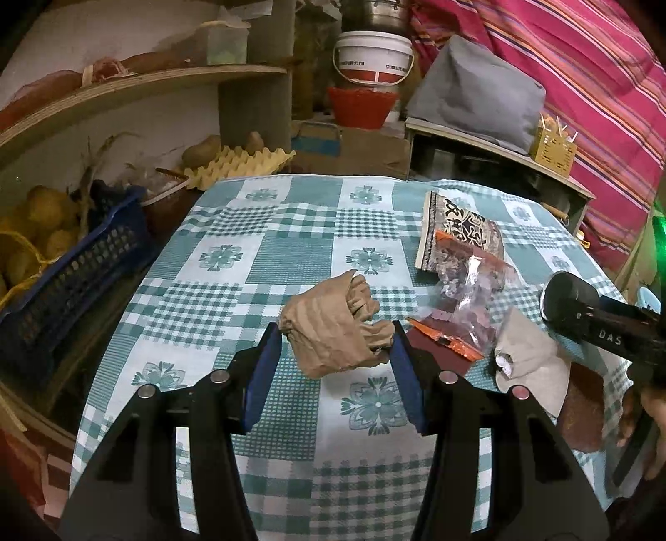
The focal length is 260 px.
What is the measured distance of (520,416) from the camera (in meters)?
0.050

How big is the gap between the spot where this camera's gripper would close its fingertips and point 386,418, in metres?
0.075

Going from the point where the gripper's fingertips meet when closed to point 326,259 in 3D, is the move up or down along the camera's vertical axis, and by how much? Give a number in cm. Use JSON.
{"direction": "up", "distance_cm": 4.1}

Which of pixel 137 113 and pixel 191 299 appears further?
pixel 137 113

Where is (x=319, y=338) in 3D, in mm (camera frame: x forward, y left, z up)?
(100, 5, -29)

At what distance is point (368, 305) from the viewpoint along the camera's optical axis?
114 mm

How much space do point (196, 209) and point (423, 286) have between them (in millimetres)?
318

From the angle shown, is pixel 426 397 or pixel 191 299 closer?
pixel 426 397

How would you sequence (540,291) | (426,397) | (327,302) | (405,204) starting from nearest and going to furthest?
(426,397) → (327,302) → (540,291) → (405,204)

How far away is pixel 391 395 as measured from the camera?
0.513ft

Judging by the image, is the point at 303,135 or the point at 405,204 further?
the point at 303,135

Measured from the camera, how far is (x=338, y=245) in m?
0.283

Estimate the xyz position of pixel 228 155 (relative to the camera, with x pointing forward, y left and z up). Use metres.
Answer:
(0.677, 0.315, 0.330)

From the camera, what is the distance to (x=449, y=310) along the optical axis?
195 mm

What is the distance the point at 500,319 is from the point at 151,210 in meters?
0.526

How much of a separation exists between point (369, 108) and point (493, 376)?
2.468ft

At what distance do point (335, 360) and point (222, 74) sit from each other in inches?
22.78

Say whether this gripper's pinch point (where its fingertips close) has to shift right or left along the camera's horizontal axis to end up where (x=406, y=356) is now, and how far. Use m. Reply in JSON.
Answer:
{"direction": "right", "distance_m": 0.028}

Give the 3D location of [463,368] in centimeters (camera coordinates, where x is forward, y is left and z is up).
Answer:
(16.1, -9.6, -7.6)

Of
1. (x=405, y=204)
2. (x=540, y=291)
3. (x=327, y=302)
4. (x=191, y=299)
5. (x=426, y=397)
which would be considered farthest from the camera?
(x=405, y=204)

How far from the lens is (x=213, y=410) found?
58 millimetres

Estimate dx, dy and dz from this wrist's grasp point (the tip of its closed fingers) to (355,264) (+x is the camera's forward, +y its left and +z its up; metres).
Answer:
(0.130, -0.023, 0.036)

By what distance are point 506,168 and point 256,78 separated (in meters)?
1.008

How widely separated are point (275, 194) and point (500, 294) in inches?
12.91

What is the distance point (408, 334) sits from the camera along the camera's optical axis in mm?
182

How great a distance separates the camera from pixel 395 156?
0.647 metres

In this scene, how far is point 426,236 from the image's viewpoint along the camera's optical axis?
0.756 ft
